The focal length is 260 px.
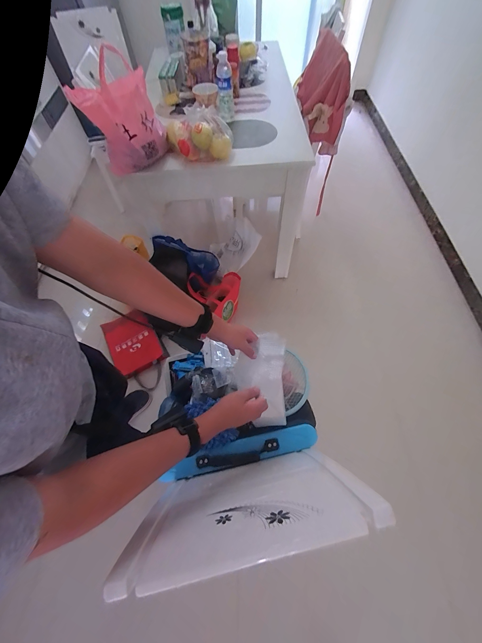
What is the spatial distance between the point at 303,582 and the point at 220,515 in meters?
1.244

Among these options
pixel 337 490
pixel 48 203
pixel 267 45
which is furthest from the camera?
pixel 267 45

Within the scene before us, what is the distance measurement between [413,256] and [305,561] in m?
1.976

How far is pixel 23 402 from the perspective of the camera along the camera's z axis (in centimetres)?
22.2

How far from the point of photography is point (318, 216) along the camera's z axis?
1.664 m

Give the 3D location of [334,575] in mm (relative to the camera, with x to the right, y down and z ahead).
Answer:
(442, 1202, 1224)

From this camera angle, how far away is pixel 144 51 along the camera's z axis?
153.4 centimetres

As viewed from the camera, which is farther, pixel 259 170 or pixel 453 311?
pixel 453 311

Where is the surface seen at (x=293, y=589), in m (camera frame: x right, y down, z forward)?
(0.239, 1.212, 1.169)

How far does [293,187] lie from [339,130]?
34.9 cm

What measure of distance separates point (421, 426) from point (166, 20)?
263.3cm

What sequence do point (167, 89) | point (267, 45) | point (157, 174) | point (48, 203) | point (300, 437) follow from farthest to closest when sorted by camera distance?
point (267, 45)
point (167, 89)
point (157, 174)
point (300, 437)
point (48, 203)

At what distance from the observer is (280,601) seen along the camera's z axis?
1135 millimetres

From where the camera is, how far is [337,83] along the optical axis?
1.077 m

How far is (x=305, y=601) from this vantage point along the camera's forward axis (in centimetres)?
113.1

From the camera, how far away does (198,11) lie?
1.362 meters

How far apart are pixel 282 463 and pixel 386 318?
3.938 feet

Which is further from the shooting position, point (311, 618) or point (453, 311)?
point (453, 311)

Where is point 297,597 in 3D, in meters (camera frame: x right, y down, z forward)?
(0.247, 1.217, 1.138)

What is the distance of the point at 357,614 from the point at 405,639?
0.570 ft

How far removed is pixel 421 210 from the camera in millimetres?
1855

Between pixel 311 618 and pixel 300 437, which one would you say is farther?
pixel 311 618

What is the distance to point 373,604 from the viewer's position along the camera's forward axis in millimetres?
1112
